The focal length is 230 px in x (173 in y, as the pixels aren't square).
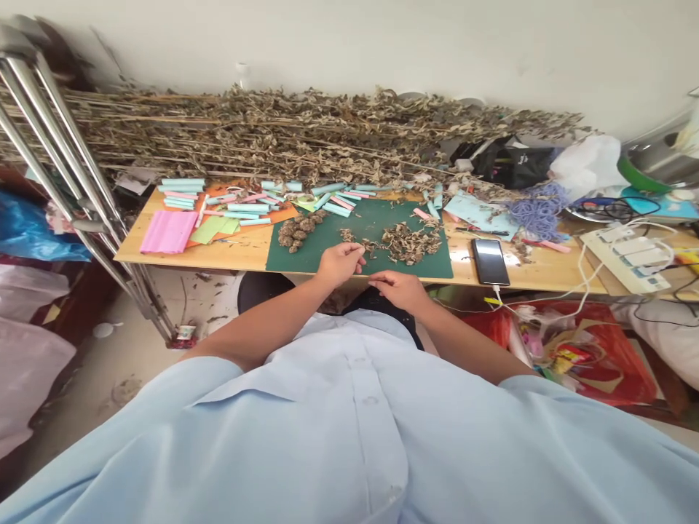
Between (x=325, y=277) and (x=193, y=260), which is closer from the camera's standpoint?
(x=325, y=277)

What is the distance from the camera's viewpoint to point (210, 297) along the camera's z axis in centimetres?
111.9

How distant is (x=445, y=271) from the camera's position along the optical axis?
0.584 m

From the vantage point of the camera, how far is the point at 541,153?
641 millimetres

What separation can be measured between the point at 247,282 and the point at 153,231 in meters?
0.275

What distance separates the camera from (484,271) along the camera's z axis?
59.1 cm

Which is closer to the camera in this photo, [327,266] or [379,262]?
[327,266]

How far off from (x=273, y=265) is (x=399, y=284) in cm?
28.7

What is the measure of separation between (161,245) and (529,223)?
2.979 ft

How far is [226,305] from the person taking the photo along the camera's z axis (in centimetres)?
111.1

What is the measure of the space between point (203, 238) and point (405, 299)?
1.623 ft

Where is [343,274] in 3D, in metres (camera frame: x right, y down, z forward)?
(-0.013, 0.033, 0.459)

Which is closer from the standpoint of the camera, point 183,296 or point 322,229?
point 322,229

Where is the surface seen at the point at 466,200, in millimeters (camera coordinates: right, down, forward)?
(305, -213, 635)

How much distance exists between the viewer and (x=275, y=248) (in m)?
0.539

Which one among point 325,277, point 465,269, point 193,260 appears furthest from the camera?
point 465,269

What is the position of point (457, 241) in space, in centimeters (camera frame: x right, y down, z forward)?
(28.3, -7.1, 63.2)

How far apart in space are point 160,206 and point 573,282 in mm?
1092

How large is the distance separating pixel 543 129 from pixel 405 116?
34.2 cm

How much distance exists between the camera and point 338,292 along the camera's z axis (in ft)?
4.010

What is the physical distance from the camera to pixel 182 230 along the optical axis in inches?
19.77

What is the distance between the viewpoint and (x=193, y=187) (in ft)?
1.859

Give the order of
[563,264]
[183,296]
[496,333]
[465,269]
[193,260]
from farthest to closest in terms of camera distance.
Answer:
[183,296], [496,333], [563,264], [465,269], [193,260]
